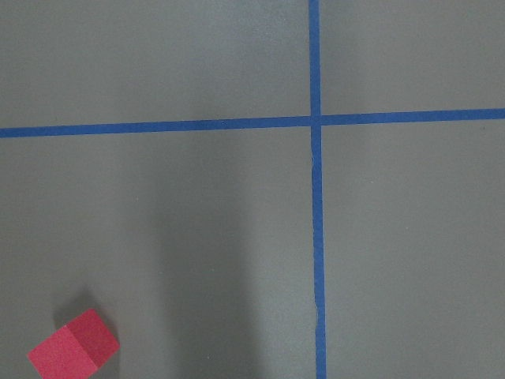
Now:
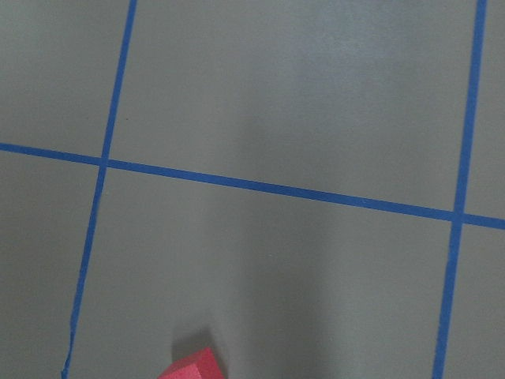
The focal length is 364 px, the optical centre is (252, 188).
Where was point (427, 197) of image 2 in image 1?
[283, 105]
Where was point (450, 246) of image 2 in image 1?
[313, 151]
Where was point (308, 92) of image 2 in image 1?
[146, 16]
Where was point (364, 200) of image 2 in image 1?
[222, 121]
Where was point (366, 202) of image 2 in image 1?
[225, 122]
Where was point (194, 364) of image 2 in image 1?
[67, 323]
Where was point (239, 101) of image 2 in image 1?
[74, 38]
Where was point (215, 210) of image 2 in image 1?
[72, 161]
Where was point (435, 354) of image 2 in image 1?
[316, 259]
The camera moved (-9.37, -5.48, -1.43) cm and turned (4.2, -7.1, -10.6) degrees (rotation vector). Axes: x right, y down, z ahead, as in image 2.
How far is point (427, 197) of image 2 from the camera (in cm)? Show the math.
Same point in image 1: (283, 105)
Lens distortion: small
Without the rotation = (283, 105) rotated by (-4.2, 7.1, 10.6) degrees = (341, 142)
Disparity in x = 341 - 427 = -86 px
Pixels from centre = 341 - 252 = 89 px
Depth = (focal length * move right - pixels from centre * move ahead) / disparity = (364 * (-9.37) - 89 * (-1.43)) / (-86) = (-3410.68 - (-127.27)) / (-86) = -3283.41 / (-86) = 38.2 cm
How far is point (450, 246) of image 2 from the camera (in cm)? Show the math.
Same point in image 1: (313, 151)
Lens distortion: small
Without the rotation = (313, 151) rotated by (-4.2, 7.1, 10.6) degrees = (364, 193)
Disparity in x = 364 - 450 = -86 px
Pixels from centre = 364 - 252 = 112 px
Depth = (focal length * move right - pixels from centre * move ahead) / disparity = (364 * (-9.37) - 112 * (-1.43)) / (-86) = (-3410.68 - (-160.16)) / (-86) = -3250.52 / (-86) = 37.8 cm
